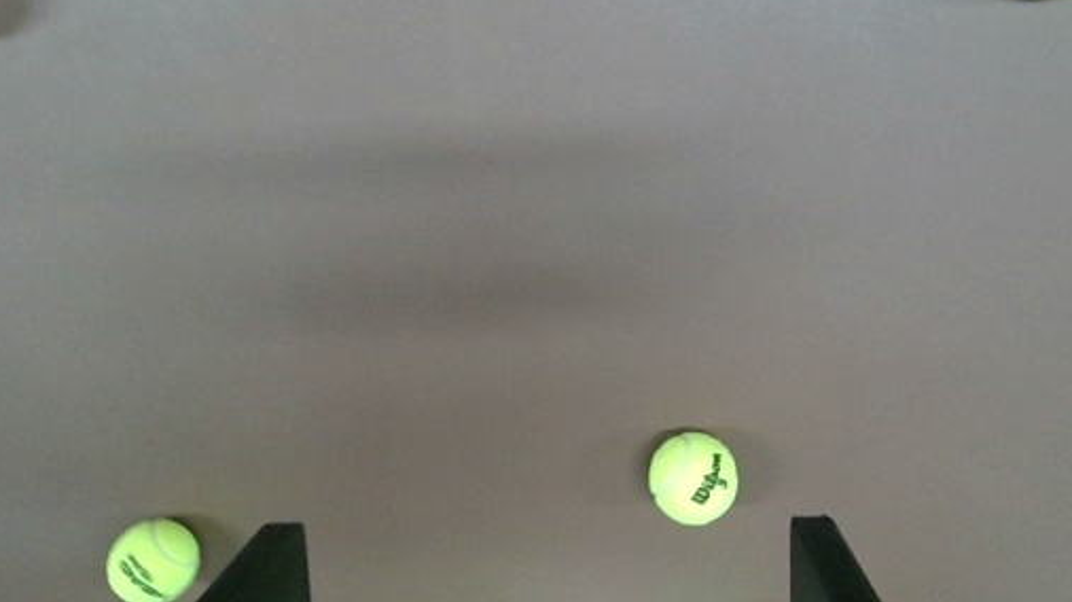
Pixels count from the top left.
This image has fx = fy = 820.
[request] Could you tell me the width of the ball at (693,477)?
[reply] 6.9 centimetres
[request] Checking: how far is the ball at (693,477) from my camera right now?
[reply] 60.3 centimetres
